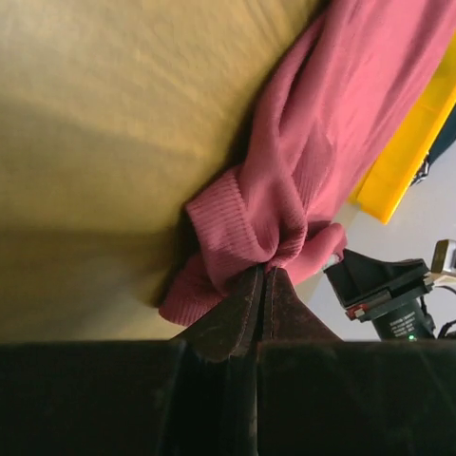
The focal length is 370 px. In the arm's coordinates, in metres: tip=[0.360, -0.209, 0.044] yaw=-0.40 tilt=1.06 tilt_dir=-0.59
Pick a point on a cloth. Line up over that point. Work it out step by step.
Cloth: at (343, 89)
Going straight down, the gripper lands at: (207, 242)
Gap right in the picture ≈ 0.098 m
Gap up in the picture ≈ 0.015 m
Picture right, in the arm's axes = (cos(yaw), sin(yaw)) = (cos(-0.40), sin(-0.40)) = (0.921, -0.389)
Picture up, in the arm's axes = (-sin(yaw), cos(yaw)) = (0.389, 0.921)
Move = gap right × picture right + gap up × picture up = 0.098 × (0.921, -0.389) + 0.015 × (0.389, 0.921) = (0.096, -0.024) m
Goal = tip + move = (0.360, -0.209) + (0.096, -0.024) = (0.456, -0.233) m
Length of the move = √(0.096² + (-0.024)²) = 0.099 m
Lined up before moving (within 0.02 m)? 0.099 ≥ 0.02, so no
